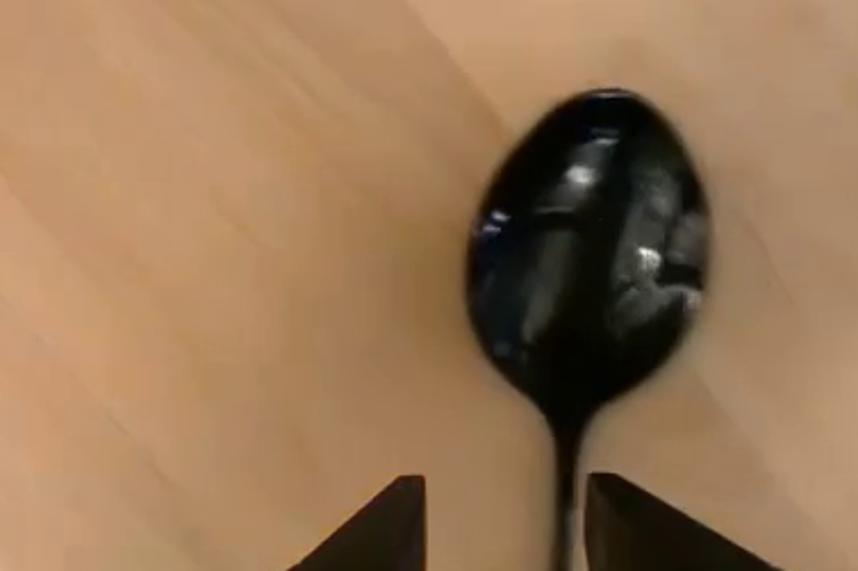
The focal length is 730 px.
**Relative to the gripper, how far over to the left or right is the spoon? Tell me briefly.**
Best guess: 14 mm to the right.

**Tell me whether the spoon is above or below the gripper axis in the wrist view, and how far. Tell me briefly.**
Around 35 mm up, I think.

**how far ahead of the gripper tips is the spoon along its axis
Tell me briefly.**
Around 20 mm forward.

